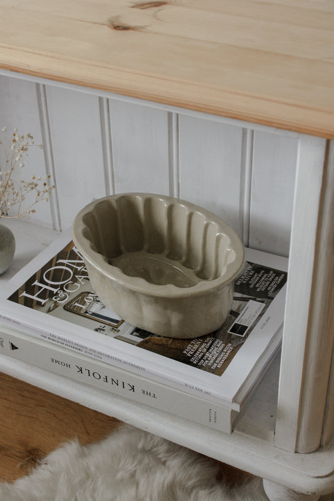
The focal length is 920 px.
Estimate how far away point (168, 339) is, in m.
1.010
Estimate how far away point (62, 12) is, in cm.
90.3
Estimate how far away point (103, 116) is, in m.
1.139
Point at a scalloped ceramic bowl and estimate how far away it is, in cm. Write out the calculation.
Location: (160, 262)
Endpoints: (77, 215), (231, 302)
Size in pixels = √((231 − 77)² + (302 − 215)²) = 177 px
Real size ≈ 20.5 cm
Depth = focal length × real size / size in pixels = 920 × 20.5 / 177 = 106.6 cm
